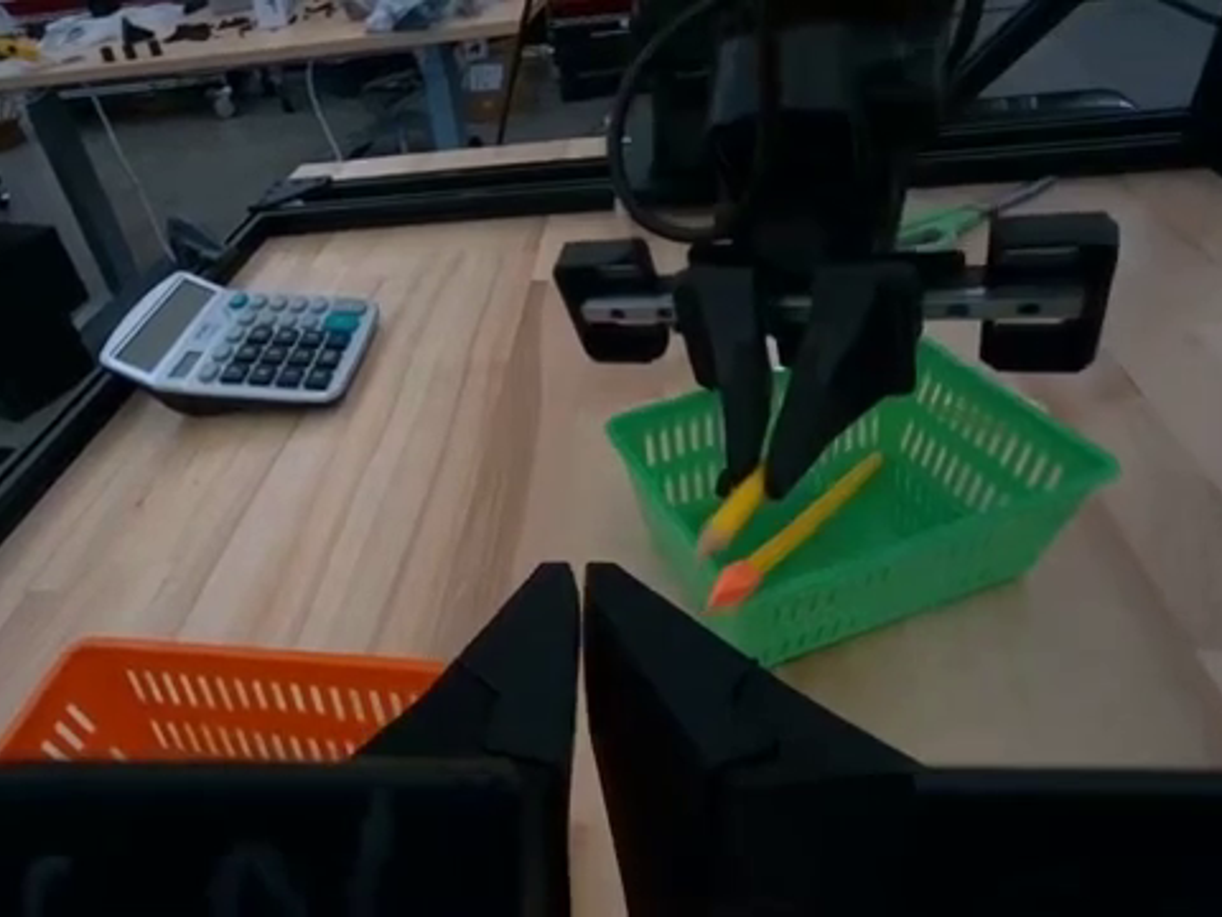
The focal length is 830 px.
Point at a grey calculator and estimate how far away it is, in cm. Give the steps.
Position in the image: (222, 347)
Opposite edges: (113, 333), (357, 366)
Span in the image = sqrt((357 - 113)**2 + (366 - 333)**2) = 246 px
Physical span ~ 15.2 cm
Distance from the camera = focal length * physical span / span in the image = 830 * 15.2 / 246 = 51.3 cm
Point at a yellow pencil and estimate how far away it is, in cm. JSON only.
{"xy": [744, 574], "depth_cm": 27.3}
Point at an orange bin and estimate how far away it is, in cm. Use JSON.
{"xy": [138, 701], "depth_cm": 29.2}
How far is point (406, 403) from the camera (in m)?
0.48
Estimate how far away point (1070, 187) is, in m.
0.59
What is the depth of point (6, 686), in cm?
34.9
